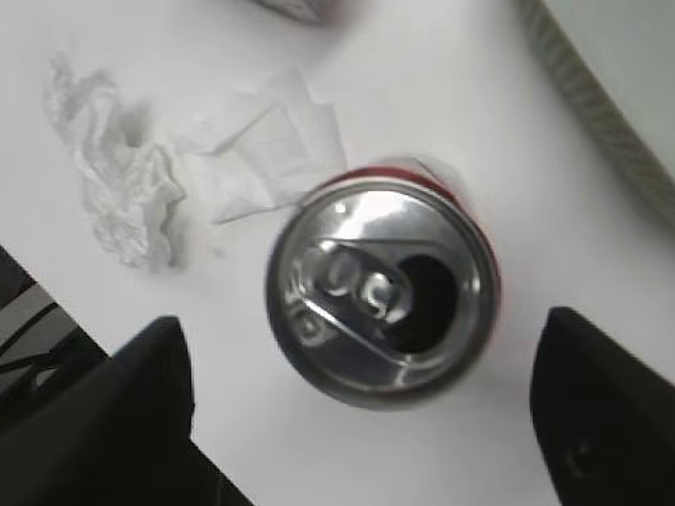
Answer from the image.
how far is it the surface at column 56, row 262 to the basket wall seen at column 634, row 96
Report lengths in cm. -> approx. 27 centimeters
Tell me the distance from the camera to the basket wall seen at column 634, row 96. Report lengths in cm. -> approx. 26 centimeters
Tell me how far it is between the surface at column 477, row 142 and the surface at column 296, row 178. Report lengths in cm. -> approx. 8 centimeters
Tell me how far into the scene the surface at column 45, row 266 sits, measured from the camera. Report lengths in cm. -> approx. 32 centimeters
